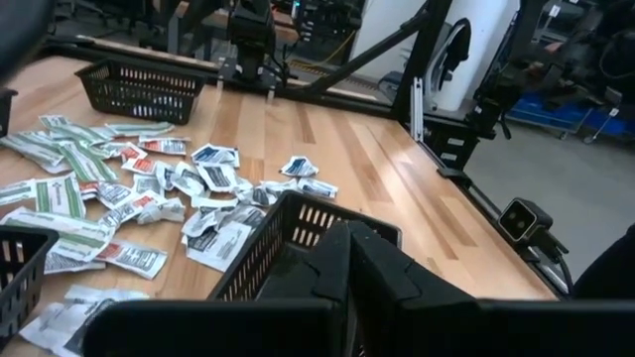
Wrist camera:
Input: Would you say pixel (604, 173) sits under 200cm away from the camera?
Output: no
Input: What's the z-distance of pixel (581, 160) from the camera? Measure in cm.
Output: 386.7
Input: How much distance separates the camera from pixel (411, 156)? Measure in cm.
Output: 59.8
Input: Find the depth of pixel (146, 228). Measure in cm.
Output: 28.7
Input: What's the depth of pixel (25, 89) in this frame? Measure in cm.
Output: 45.7
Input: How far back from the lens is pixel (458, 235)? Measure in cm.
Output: 40.4
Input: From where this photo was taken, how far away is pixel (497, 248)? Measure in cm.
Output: 40.1
